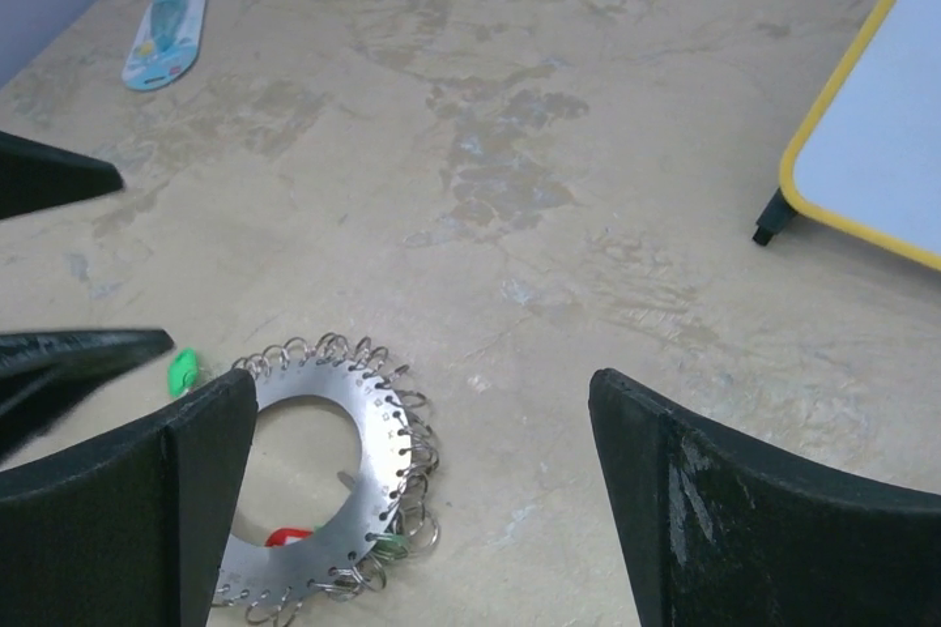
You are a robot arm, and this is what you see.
Which way should the camera pan to bring the green key tag near <181, 372> to the centre of the view, left or right? -> left
If the photo were flipped vertically, which side would the green key tag near <181, 372> be on, left or right? -> left
